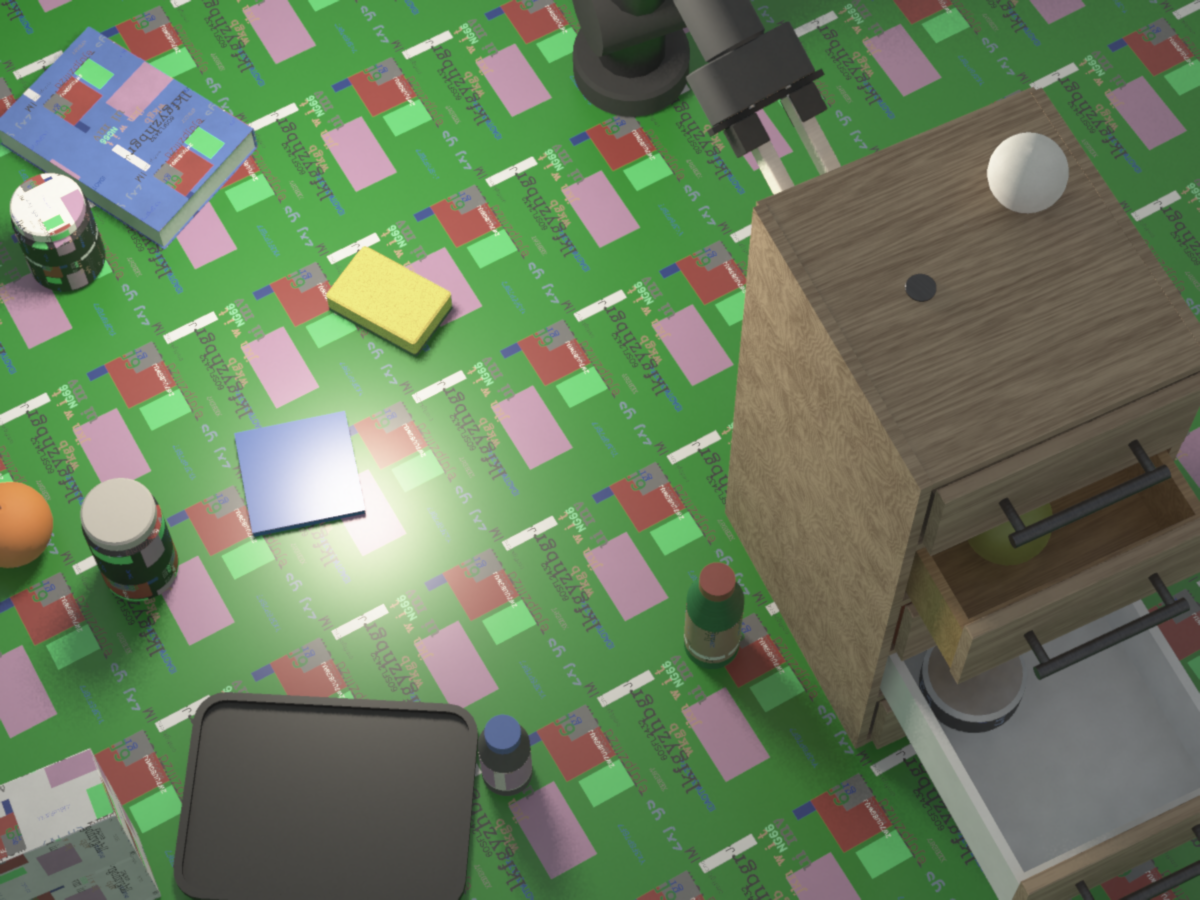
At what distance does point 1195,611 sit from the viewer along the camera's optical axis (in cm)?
223.0

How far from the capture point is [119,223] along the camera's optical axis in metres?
2.415

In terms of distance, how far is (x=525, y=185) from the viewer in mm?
2431

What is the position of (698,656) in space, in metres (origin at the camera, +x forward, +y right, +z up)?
(2.191, 0.086, -0.180)

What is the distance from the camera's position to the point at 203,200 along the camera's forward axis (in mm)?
2419

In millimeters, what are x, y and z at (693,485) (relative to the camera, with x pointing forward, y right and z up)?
(2288, 85, -32)

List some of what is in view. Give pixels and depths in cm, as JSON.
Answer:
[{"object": "sponge", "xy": [389, 301], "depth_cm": 234.1}, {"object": "bottle", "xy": [714, 617], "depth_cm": 211.3}]

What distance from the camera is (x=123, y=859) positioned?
2.011m

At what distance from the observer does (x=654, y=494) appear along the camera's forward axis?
2.284 metres

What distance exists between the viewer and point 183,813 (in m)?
2.142

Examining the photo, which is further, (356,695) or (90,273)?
(90,273)

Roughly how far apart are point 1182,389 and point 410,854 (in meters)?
0.781

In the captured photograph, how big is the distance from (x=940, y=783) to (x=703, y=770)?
23.3 centimetres

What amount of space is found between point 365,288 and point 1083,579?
32.34 inches

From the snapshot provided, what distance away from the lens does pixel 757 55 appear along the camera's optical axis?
198.0cm

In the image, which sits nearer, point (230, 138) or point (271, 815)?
point (271, 815)

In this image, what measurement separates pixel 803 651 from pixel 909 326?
51.7 cm

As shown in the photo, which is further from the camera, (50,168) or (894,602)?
(50,168)
